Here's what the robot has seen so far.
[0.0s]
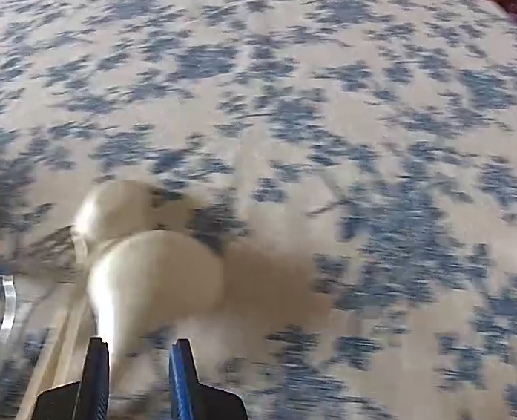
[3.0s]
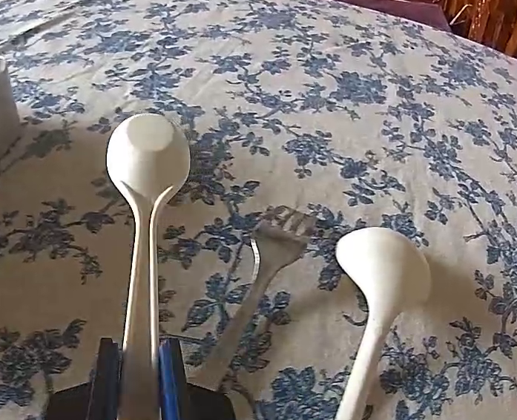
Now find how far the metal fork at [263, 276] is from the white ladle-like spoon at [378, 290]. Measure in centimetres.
Looks like 5.5 centimeters.

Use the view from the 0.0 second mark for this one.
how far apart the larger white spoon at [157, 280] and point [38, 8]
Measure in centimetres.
About 48.8 centimeters apart.

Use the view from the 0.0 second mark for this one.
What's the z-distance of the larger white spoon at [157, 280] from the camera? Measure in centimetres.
About 16.3 centimeters.

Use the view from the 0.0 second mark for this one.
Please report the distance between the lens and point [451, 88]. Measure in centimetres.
It's roughly 32.8 centimeters from the lens.

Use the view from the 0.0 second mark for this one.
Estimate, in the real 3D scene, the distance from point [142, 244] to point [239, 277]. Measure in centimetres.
Approximately 4.9 centimeters.

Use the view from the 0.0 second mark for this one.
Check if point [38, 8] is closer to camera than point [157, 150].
no

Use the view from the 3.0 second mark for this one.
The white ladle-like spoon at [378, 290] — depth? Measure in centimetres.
About 20.4 centimeters from the camera.

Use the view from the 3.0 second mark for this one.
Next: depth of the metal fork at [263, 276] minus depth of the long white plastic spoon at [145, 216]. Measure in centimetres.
Roughly 7.3 centimeters.

